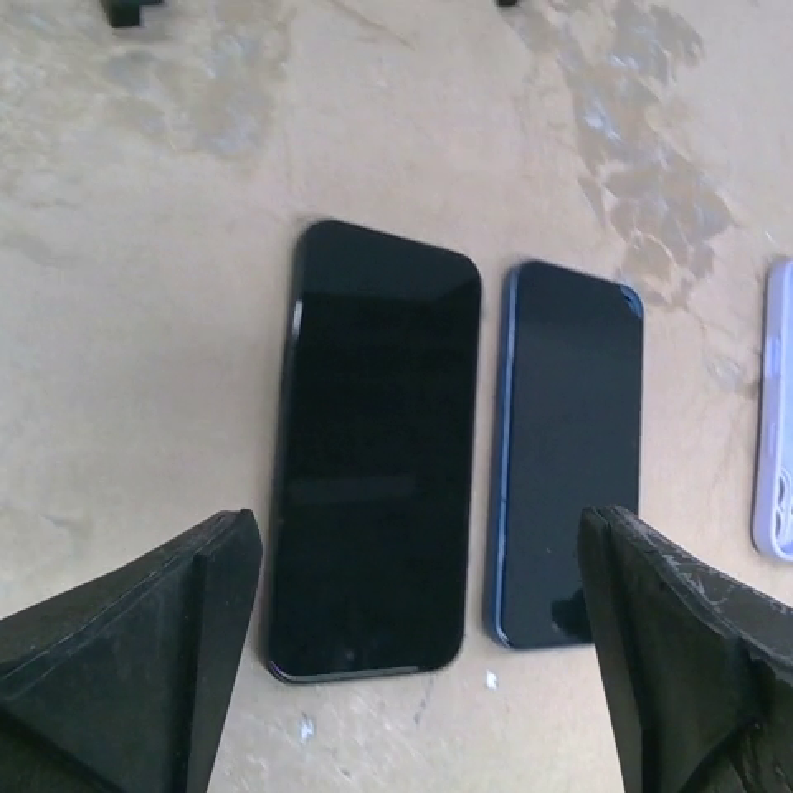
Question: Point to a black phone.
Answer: 374,448

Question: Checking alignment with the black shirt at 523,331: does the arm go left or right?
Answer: No black shirt in view.

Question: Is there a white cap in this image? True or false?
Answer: False.

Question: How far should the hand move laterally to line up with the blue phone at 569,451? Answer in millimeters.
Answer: Right by 50 mm.

